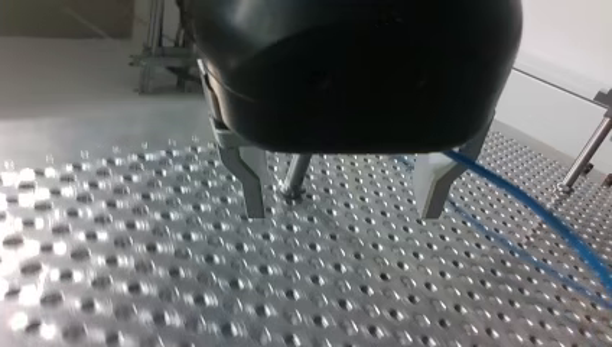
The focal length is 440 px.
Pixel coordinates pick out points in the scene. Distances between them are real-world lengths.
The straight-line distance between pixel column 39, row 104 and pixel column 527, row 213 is 1.760 m.
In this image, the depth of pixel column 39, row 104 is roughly 1.637 m.
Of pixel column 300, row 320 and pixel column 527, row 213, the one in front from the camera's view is pixel column 300, row 320.
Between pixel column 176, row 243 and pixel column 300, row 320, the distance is 0.075 m.
